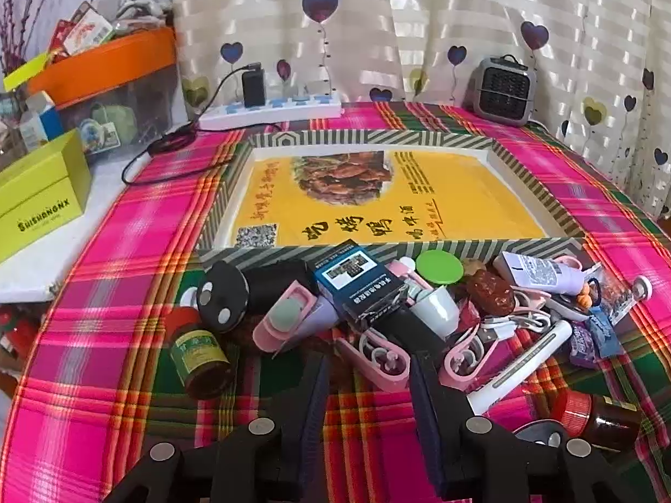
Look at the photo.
**Question:** If you spun the picture half a turn, which of the green-labelled jar or the power strip would sit higher in the frame?
**Answer:** the green-labelled jar

**Question:** Were the photo reflected across its vertical midline, where would the green-labelled jar end up, right or left?
**Answer:** right

**Question:** If you cut the photo vertically between the power strip and the pink clip, would the pink clip be on the left-hand piece?
**Answer:** no

**Question:** Which way should the camera pan to bring the green-labelled jar to the middle of the frame: right or left?
**Answer:** left

